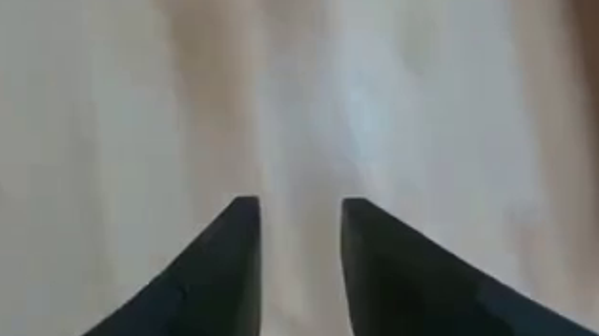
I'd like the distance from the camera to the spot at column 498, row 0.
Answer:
Somewhere near 32.5cm.
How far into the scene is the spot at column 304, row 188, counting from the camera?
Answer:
Its depth is about 30.2cm.
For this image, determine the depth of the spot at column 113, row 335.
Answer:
It's about 6.2cm away.
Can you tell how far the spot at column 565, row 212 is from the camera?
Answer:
32.5cm or so.
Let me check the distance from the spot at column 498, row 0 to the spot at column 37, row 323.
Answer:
27.5cm
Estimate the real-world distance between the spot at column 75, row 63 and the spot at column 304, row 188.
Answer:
Approximately 12.4cm.
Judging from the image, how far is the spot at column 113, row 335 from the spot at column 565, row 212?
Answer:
Roughly 30.4cm in a straight line.
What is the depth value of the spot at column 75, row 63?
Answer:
Looks like 28.3cm.
